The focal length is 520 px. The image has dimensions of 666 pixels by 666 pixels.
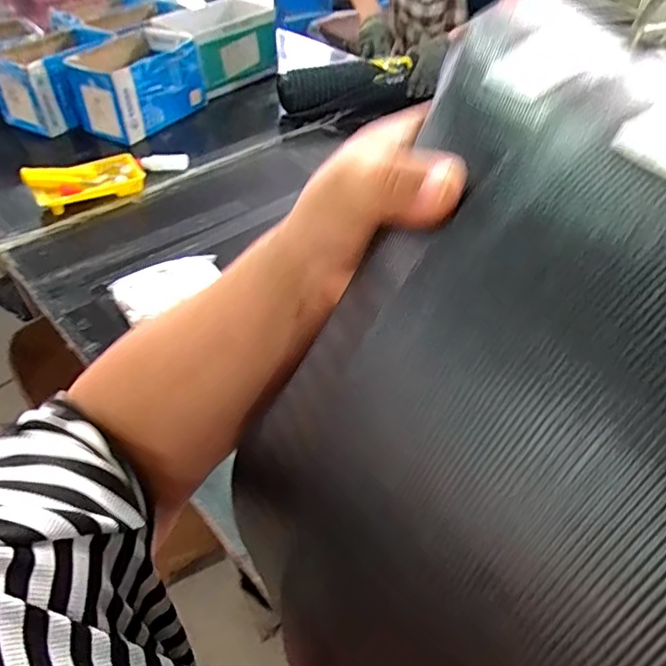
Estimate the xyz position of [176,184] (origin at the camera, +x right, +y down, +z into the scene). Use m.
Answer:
(-0.315, -0.300, 1.050)

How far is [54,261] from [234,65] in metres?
0.720

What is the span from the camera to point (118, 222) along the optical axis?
0.973 m

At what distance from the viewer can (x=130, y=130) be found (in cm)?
110.0

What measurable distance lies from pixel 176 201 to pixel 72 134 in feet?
1.142

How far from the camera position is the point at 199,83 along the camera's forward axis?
4.037 ft

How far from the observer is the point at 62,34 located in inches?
45.99

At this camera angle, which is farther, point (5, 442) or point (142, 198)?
point (142, 198)

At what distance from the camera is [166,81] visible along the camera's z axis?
1.135 m

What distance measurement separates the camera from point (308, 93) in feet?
4.114

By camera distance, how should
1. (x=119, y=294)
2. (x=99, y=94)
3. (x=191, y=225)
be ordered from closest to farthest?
(x=119, y=294), (x=191, y=225), (x=99, y=94)

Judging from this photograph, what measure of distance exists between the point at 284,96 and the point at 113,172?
45.8cm

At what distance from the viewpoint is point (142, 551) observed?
27.6 cm

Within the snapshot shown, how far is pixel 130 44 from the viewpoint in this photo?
4.009 feet

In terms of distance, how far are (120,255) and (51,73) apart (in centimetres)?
46.0

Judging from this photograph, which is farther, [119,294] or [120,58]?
[120,58]

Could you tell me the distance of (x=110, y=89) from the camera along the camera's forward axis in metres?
1.047

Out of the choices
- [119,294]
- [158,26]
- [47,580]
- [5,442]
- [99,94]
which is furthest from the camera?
[158,26]

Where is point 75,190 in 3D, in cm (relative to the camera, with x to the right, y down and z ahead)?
(-47.3, -26.1, 95.8)

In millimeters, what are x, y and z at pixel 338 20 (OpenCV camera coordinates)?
(26, -1508, 2517)

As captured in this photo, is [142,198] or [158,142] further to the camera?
[158,142]

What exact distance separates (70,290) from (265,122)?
91.0cm

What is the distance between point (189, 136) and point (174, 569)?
1061 mm
